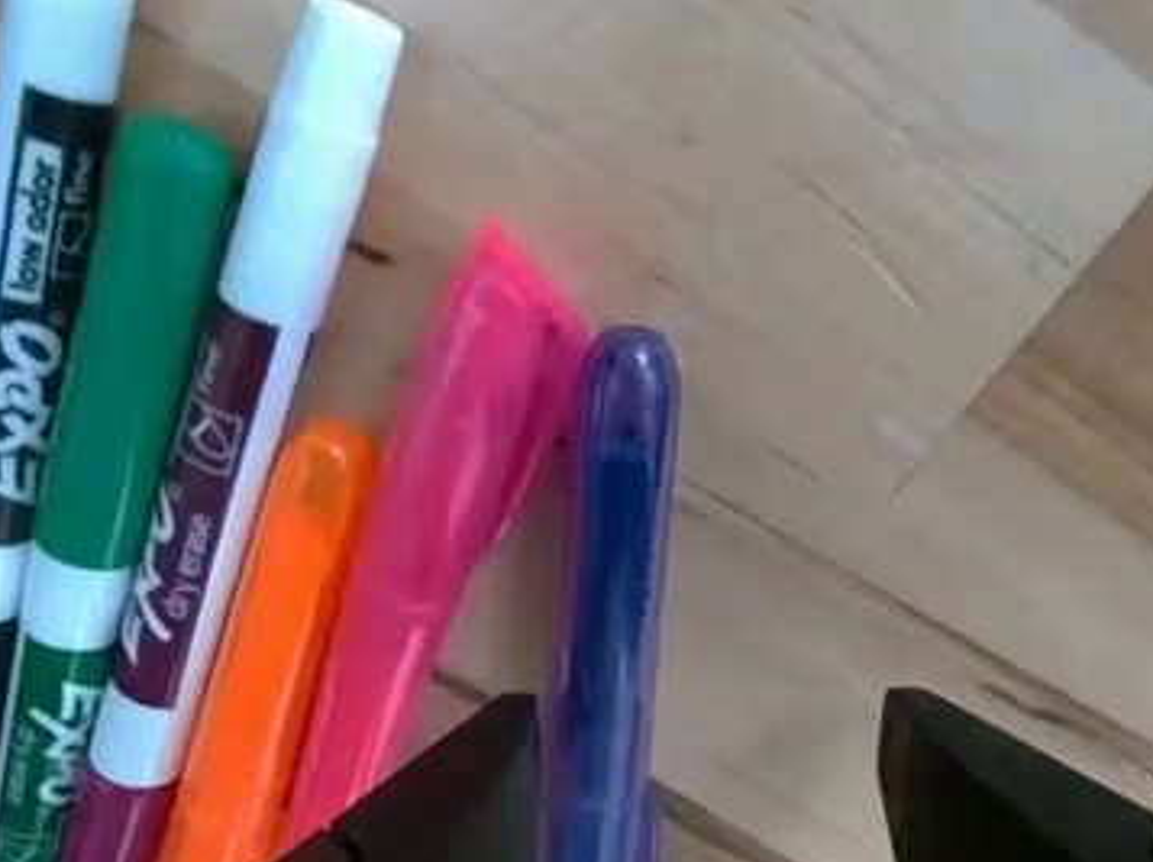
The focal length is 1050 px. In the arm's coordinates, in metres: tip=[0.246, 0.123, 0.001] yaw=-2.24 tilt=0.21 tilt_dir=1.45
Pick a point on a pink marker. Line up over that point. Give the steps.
Pink marker: pixel (498, 353)
Spot straight below the gripper: (734, 670)
Offset right in the image: about -0.024 m
Offset up in the image: about 0.037 m
Image right, in the arm's axes = (cos(yaw), sin(yaw)) = (cos(-2.24), sin(-2.24)) = (-0.620, -0.784)
Image up, in the arm's axes = (-sin(yaw), cos(yaw)) = (0.784, -0.620)
Move = offset right * image right + offset up * image up = -0.024 * (-0.620, -0.784) + 0.037 * (0.784, -0.620) = (0.044, -0.004) m
Goal = tip + move = (0.246, 0.123) + (0.044, -0.004) = (0.290, 0.119) m
Length of the move = sqrt(0.044^2 + (-0.004)^2) = 0.044 m
Lined up before the move (within 0.02 m)? 0.044 >= 0.02, so no
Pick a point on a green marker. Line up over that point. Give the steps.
Green marker: pixel (156, 259)
Spot straight below the gripper: (734, 670)
Offset right in the image: about -0.057 m
Offset up in the image: about 0.046 m
Image right, in the arm's axes = (cos(yaw), sin(yaw)) = (cos(-2.24), sin(-2.24)) = (-0.620, -0.784)
Image up, in the arm's axes = (-sin(yaw), cos(yaw)) = (0.784, -0.620)
Move = offset right * image right + offset up * image up = -0.057 * (-0.620, -0.784) + 0.046 * (0.784, -0.620) = (0.071, 0.016) m
Goal = tip + move = (0.246, 0.123) + (0.071, 0.016) = (0.317, 0.139) m
Length of the move = sqrt(0.071^2 + 0.016^2) = 0.073 m
Lined up before the move (within 0.02 m)? 0.073 >= 0.02, so no
